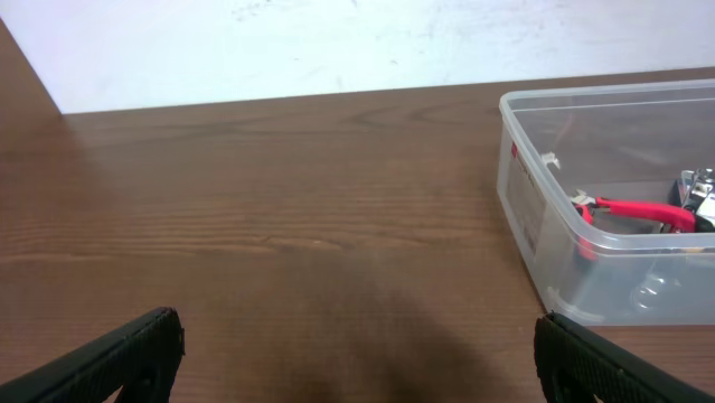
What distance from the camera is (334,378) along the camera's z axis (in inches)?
9.43

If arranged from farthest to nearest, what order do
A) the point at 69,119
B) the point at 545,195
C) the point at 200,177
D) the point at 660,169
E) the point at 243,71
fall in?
the point at 69,119, the point at 243,71, the point at 200,177, the point at 660,169, the point at 545,195

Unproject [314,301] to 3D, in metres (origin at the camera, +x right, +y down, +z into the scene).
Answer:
(-0.034, 0.079, 0.289)

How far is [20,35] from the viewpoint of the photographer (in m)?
0.552

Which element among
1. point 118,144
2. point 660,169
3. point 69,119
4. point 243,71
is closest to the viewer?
point 660,169

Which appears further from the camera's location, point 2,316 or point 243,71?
point 243,71

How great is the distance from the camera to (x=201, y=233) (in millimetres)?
362

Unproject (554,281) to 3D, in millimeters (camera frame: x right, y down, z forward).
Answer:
(132, 54, 242)

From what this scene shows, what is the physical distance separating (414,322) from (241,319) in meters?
0.133

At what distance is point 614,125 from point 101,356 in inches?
15.50

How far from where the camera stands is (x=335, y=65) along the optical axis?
22.37 inches

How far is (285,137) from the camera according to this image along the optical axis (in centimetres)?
50.2

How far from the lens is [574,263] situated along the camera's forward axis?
21.0cm

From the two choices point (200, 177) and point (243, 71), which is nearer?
point (200, 177)

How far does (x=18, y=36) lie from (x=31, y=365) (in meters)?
0.546

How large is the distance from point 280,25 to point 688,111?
49.2cm

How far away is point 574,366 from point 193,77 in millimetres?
644

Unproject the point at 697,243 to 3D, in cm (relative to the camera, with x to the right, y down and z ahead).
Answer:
(16.9, 2.1, 17.8)

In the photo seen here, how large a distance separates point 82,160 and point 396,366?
513 mm

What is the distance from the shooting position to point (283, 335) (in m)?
0.268

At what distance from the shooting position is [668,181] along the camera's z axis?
35.8 centimetres

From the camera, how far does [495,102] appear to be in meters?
0.527

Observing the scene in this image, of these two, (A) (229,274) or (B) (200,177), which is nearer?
(A) (229,274)
